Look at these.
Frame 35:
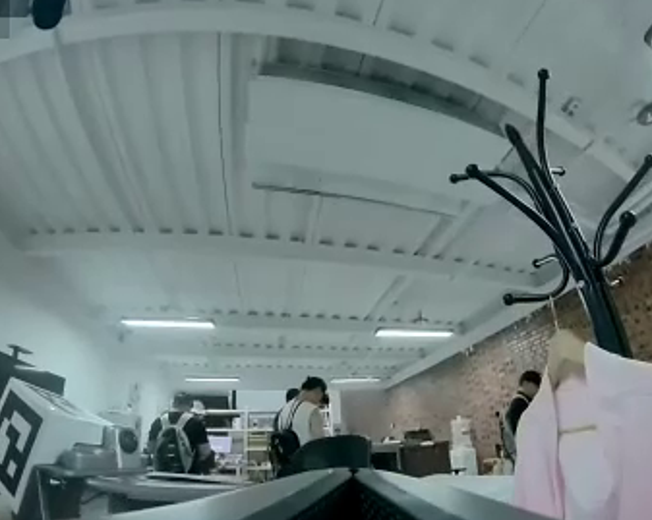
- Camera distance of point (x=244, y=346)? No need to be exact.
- 4.5 m.
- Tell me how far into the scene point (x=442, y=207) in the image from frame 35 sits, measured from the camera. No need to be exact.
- 2.0 m.
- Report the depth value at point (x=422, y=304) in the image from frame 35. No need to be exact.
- 4.0 m.
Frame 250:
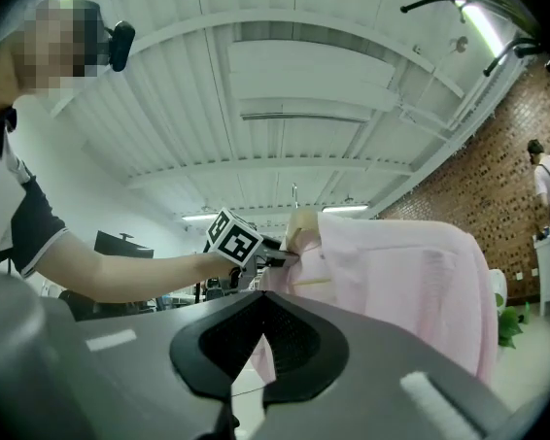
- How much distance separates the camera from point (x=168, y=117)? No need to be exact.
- 1.3 m.
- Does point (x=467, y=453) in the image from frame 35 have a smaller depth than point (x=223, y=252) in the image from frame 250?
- No.
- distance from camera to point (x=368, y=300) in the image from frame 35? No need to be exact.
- 3.9 m.
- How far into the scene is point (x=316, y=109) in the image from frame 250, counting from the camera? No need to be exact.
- 1.3 m.
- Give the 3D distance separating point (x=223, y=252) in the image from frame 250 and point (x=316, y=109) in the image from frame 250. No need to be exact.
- 1.6 m.
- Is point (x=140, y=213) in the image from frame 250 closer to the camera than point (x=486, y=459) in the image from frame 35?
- Yes.
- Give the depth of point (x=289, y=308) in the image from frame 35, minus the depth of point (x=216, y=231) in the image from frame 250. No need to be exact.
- 3.8 m.
